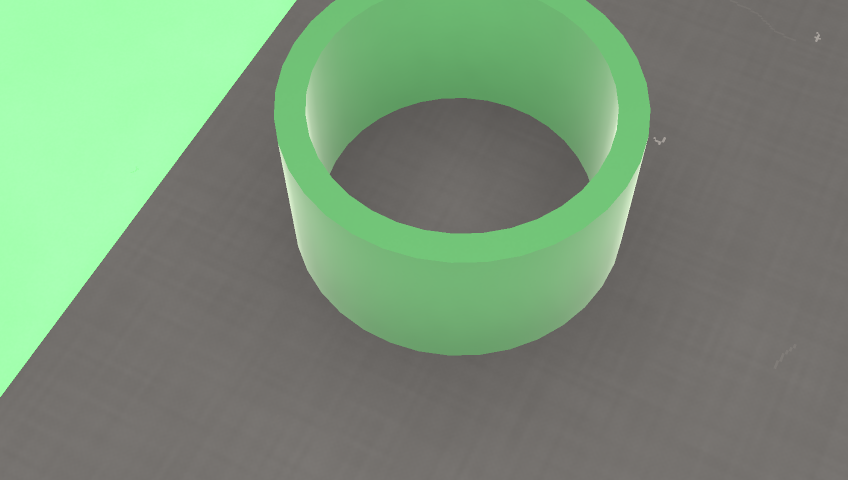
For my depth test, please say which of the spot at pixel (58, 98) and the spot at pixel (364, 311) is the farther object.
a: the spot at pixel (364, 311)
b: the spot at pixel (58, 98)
b

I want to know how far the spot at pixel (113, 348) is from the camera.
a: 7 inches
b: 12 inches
b

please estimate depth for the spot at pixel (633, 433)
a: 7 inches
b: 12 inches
b

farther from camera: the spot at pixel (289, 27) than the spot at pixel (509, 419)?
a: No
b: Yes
b

